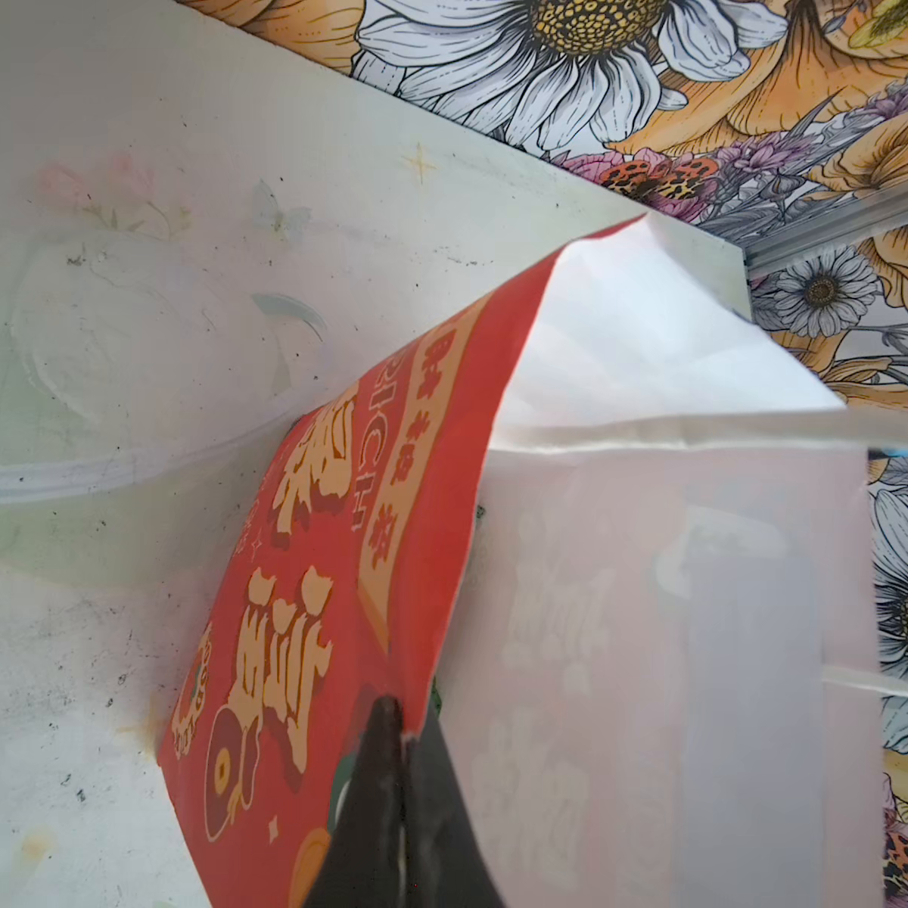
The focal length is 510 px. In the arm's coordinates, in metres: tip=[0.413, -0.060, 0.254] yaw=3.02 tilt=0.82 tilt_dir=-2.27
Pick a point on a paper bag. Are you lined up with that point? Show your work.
Paper bag: at (324, 598)
Spot straight below the gripper: (330, 691)
Error right in the picture ≈ 0.004 m
Error up in the picture ≈ 0.019 m
Picture right, in the arm's axes = (cos(yaw), sin(yaw)) = (cos(3.02), sin(3.02)) = (-0.993, 0.121)
Picture up, in the arm's axes = (-sin(yaw), cos(yaw)) = (-0.121, -0.993)
Move = error right × picture right + error up × picture up = 0.004 × (-0.993, 0.121) + 0.019 × (-0.121, -0.993) = (-0.006, -0.018) m
New position = tip + move = (0.413, -0.060) + (-0.006, -0.018) = (0.407, -0.078) m
Distance to move = √((-0.006)² + (-0.018)²) = 0.019 m
Lined up (within 0.02 m)? 0.019 < 0.02, so yes
